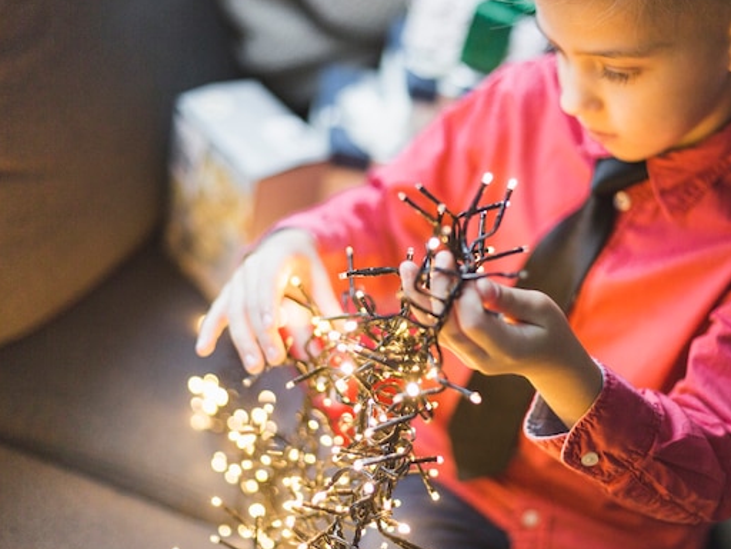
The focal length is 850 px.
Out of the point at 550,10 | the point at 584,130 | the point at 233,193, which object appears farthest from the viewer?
the point at 233,193

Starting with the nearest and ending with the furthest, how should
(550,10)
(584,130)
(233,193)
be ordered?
(550,10) < (584,130) < (233,193)

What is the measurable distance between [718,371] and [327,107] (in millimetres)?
715

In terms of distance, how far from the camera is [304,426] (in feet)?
2.44

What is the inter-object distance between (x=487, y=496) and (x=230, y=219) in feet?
1.65

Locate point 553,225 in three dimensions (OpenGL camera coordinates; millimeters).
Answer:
(207, 54, -926)

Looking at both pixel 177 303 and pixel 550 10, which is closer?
pixel 550 10

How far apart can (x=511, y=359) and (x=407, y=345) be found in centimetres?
8

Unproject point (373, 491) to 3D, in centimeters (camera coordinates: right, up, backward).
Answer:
(1, -15, -58)

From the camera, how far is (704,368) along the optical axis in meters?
0.81

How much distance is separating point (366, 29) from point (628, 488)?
2.76 ft

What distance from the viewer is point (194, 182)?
1176 mm

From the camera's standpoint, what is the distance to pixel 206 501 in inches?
37.8

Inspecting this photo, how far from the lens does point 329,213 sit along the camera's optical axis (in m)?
0.98

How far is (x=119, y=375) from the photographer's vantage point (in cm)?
104

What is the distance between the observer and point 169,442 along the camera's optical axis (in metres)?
1.00

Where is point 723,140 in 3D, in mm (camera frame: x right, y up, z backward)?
(361, 135, -844)

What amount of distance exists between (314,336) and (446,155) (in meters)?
0.44

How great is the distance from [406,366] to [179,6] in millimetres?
747

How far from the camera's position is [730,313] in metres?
0.82

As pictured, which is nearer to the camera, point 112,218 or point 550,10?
point 550,10

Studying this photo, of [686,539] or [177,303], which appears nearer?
[686,539]

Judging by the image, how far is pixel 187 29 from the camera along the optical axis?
3.79 feet
